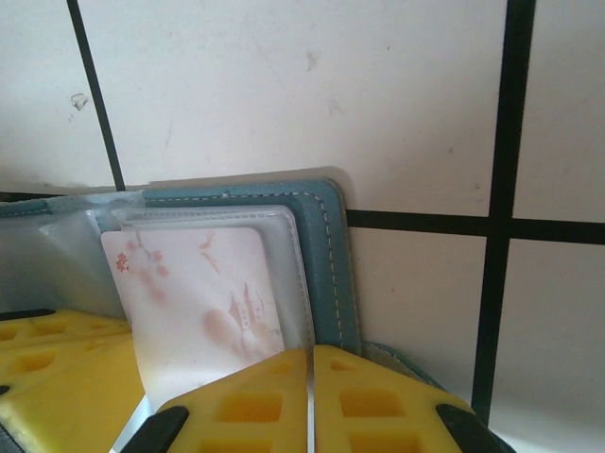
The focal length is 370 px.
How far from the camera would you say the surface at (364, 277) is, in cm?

8.5 centimeters

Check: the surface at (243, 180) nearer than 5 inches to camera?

yes

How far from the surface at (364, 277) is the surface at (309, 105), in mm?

40 millimeters

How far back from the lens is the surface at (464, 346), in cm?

8.1 centimeters

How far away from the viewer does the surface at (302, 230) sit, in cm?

8.3 centimeters

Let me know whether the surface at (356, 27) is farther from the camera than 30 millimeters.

yes

